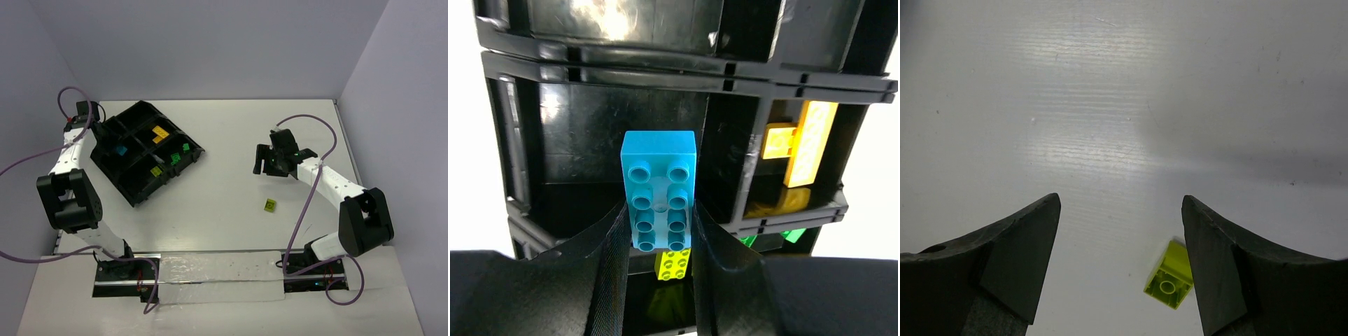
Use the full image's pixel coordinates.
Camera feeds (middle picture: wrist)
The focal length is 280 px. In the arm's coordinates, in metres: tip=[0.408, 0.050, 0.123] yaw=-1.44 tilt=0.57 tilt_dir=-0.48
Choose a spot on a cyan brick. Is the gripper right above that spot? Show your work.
Cyan brick: at (659, 189)
Where the gripper would land: (662, 202)
Offset right in the picture ≈ -0.007 m
Offset up in the picture ≈ 0.018 m
Picture right, in the arm's axes = (cos(yaw), sin(yaw)) = (cos(-1.44), sin(-1.44)) = (0.130, -0.991)
Picture up, in the arm's axes = (-sin(yaw), cos(yaw)) = (0.991, 0.130)
Move = offset right × picture right + offset up × picture up = -0.007 × (0.130, -0.991) + 0.018 × (0.991, 0.130) = (0.017, 0.009) m
Goal = tip + move = (0.408, 0.050) + (0.017, 0.009) = (0.425, 0.059) m
Length of the move = √(0.017² + 0.009²) = 0.019 m
Lined up (within 0.02 m)? 0.019 < 0.02, so yes
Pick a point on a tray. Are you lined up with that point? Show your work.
Tray: at (590, 134)
Where the gripper would land: (662, 202)
Offset right in the picture ≈ -0.029 m
Offset up in the picture ≈ 0.011 m
Picture right, in the arm's axes = (cos(yaw), sin(yaw)) = (cos(-1.44), sin(-1.44)) = (0.130, -0.991)
Picture up, in the arm's axes = (-sin(yaw), cos(yaw)) = (0.991, 0.130)
Move = offset right × picture right + offset up × picture up = -0.029 × (0.130, -0.991) + 0.011 × (0.991, 0.130) = (0.007, 0.030) m
Goal = tip + move = (0.408, 0.050) + (0.007, 0.030) = (0.415, 0.080) m
Length of the move = √(0.007² + 0.030²) = 0.031 m
Lined up (within 0.02 m)? 0.031 ≥ 0.02, so no
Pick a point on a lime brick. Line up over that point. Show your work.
Lime brick: at (674, 264)
Where the gripper would land: (662, 202)
Offset right in the picture ≈ 0.037 m
Offset up in the picture ≈ -0.127 m
Picture right, in the arm's axes = (cos(yaw), sin(yaw)) = (cos(-1.44), sin(-1.44)) = (0.130, -0.991)
Picture up, in the arm's axes = (-sin(yaw), cos(yaw)) = (0.991, 0.130)
Move = offset right × picture right + offset up × picture up = 0.037 × (0.130, -0.991) + (-0.127) × (0.991, 0.130) = (-0.121, -0.053) m
Goal = tip + move = (0.408, 0.050) + (-0.121, -0.053) = (0.287, -0.003) m
Length of the move = √((-0.121)² + (-0.053)²) = 0.132 m
Lined up before moving (within 0.02 m)? 0.132 ≥ 0.02, so no
